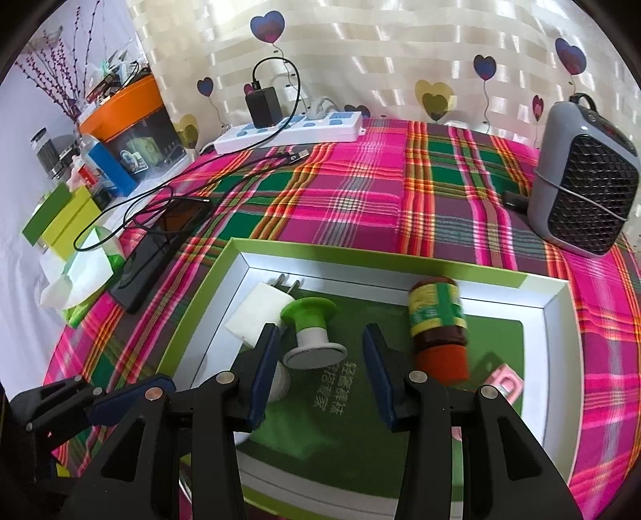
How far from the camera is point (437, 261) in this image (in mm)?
127

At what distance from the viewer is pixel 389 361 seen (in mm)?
86

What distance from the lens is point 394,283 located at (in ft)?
0.497

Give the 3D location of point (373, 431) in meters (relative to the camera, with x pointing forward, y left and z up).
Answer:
(0.108, -0.029, -0.087)

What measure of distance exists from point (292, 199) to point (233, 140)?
220 millimetres

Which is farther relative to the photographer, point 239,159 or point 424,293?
point 239,159

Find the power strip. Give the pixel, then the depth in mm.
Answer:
(289, 130), 325 mm

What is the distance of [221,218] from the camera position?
0.809 feet

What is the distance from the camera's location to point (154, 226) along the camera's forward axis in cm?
26.1

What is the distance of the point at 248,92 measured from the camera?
388 millimetres

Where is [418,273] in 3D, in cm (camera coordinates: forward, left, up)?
(13.8, -5.9, -0.3)

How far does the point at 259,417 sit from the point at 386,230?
0.167 metres

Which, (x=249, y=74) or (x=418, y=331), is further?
(x=249, y=74)

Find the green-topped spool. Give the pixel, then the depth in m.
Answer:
[313, 334], 0.120 m

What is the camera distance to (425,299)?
0.123 m

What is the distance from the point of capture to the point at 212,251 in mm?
218

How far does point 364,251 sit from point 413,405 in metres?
0.092

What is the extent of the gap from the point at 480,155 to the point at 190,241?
1.241 ft

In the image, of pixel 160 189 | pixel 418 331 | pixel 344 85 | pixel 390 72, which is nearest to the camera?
pixel 418 331
